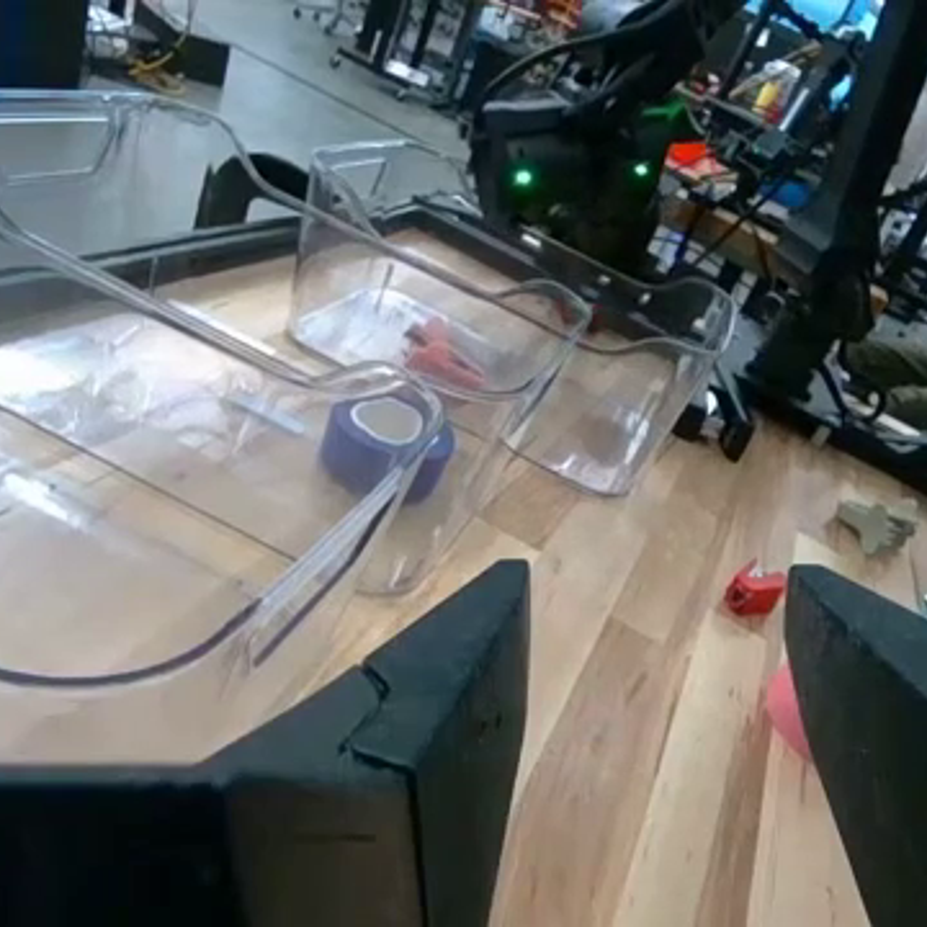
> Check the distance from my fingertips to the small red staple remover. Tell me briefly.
The distance separating the small red staple remover from the fingertips is 352 mm.
